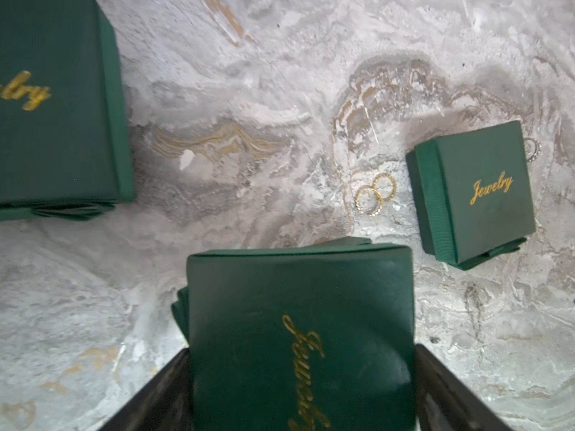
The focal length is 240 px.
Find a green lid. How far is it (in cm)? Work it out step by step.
Pixel: (302, 299)
Edges: (187, 340), (414, 333)
Size in pixels = sqrt((414 - 187)^2 + (340 - 333)^2) = 227 px
Physical size: about 7.7 cm
Distance from the camera = focal length * physical size / size in pixels = 240 * 7.7 / 227 = 8.1 cm
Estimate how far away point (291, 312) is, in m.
0.080
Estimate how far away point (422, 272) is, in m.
0.202
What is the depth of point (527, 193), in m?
0.187
